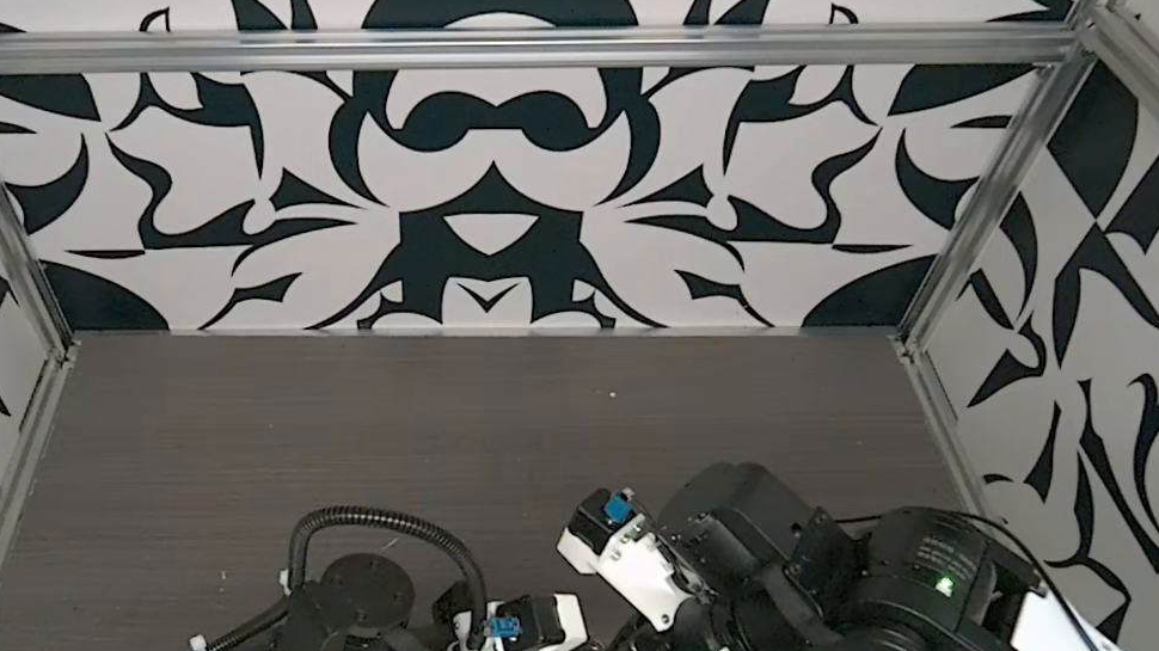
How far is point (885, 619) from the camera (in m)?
0.427
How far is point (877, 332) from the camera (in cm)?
126.7
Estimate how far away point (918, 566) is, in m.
0.430
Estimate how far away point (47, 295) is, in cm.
120.2
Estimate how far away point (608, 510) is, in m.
0.578
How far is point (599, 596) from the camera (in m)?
0.571
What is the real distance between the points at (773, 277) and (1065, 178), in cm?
33.3
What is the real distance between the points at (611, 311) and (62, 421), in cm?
74.9
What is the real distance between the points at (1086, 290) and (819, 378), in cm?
32.7
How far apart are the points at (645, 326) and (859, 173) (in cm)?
32.9
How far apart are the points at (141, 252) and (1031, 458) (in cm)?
110.1
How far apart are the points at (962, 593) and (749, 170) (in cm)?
78.1
